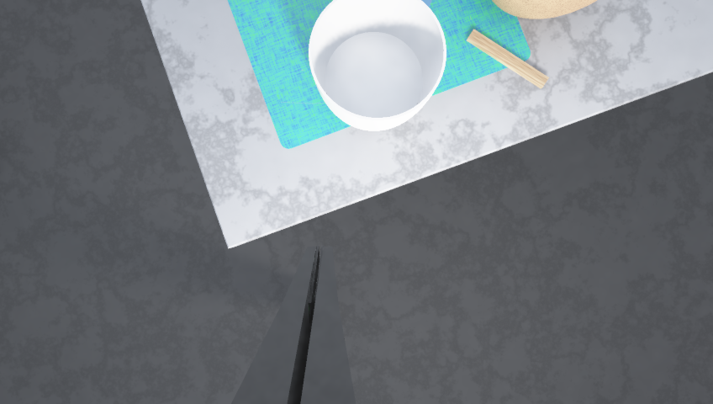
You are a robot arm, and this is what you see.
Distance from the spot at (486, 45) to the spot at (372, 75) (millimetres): 141
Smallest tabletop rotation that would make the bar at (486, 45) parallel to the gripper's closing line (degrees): 33
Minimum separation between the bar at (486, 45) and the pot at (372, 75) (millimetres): 60
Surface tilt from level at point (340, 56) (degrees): 0
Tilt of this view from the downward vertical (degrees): 2
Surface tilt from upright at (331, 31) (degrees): 5
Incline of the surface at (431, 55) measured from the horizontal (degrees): 85
